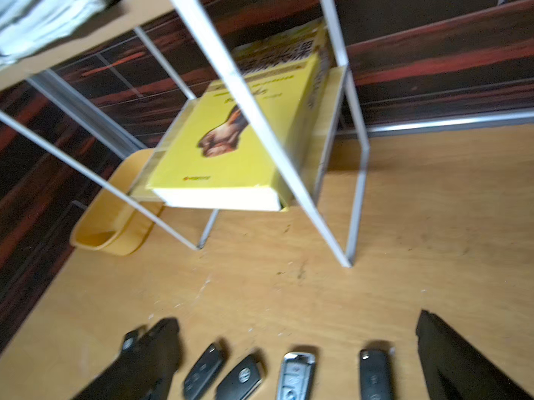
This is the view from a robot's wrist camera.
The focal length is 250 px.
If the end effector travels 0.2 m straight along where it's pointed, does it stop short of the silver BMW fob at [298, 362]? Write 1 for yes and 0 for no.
0

